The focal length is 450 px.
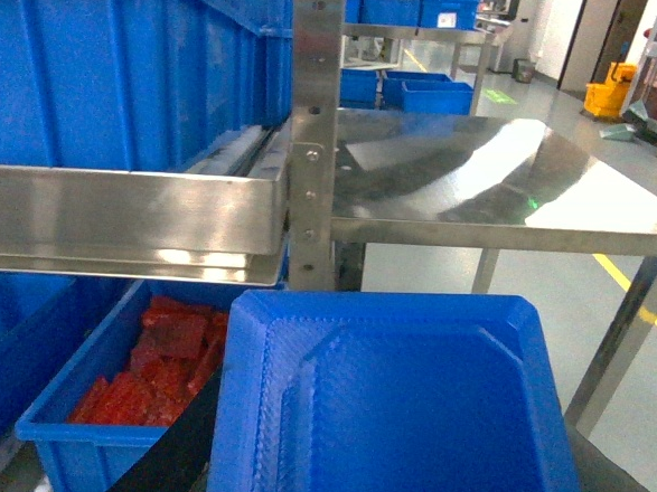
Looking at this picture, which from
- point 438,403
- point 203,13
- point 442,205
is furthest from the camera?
point 442,205

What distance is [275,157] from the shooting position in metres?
0.469

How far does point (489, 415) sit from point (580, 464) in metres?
0.015

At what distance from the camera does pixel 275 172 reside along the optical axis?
16.01 inches

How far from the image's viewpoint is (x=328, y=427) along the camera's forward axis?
0.209 feet

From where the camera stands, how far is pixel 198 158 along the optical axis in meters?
0.499

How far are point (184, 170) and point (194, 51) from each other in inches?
4.52

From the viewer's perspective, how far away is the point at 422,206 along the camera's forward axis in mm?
679

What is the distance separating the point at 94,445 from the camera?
62.4cm

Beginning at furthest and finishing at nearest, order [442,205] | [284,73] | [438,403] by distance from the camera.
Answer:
1. [284,73]
2. [442,205]
3. [438,403]

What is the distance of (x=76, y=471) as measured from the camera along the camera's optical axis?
65.2 centimetres

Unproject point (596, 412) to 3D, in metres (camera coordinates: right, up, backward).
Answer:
(0.494, -0.308, -0.832)

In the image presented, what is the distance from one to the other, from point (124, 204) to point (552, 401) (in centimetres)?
38.1

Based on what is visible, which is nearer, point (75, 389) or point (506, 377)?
point (506, 377)

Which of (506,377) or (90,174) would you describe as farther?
(90,174)

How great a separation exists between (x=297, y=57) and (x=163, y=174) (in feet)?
0.612

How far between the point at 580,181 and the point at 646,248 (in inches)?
7.71

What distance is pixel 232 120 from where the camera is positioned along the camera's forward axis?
2.182 ft

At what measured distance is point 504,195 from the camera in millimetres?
732

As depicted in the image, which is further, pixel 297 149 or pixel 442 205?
pixel 442 205

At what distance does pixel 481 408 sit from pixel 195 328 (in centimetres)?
96.6

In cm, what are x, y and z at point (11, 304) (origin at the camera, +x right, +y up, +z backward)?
(-73.0, -13.6, -103.5)

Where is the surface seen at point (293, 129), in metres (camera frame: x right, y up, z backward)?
(-0.038, 0.127, -0.491)
